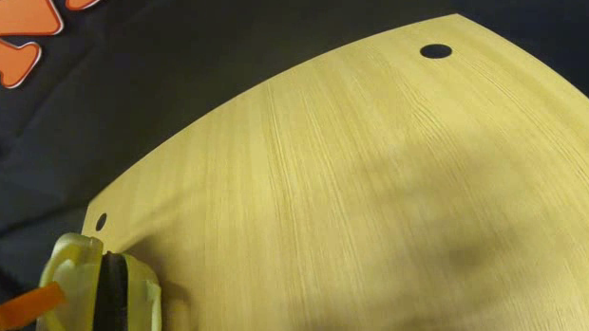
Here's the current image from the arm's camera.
Operator: Seen from the camera, which is farther off, the spot at pixel (418,322) or the wooden table at (412,219)?
Robot: the wooden table at (412,219)
Operator: What's the camera's distance to the spot at pixel (402,127)?
Robot: 41.3 cm
Operator: I'm trying to tell which is farther from the camera, the spot at pixel (555,171) or the spot at pixel (261,78).
Robot: the spot at pixel (261,78)
